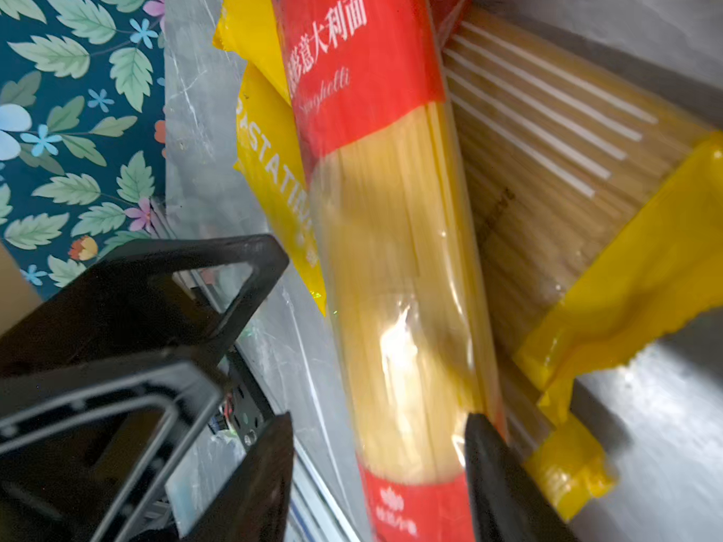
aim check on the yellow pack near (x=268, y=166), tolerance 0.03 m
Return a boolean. false
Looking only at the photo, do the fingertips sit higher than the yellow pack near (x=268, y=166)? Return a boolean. false
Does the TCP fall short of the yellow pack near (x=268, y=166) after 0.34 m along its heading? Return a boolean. false
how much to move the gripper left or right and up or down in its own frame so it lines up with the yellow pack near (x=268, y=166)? left: 0.063 m and up: 0.020 m
